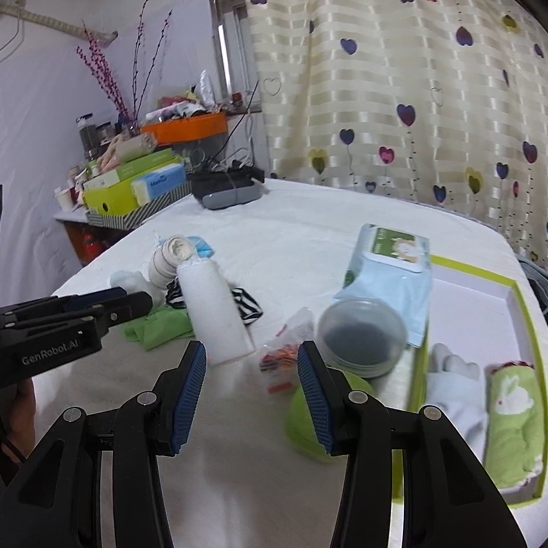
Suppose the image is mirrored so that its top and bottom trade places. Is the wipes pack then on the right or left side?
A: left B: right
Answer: B
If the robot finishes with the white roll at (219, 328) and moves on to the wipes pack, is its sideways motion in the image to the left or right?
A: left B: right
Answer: B
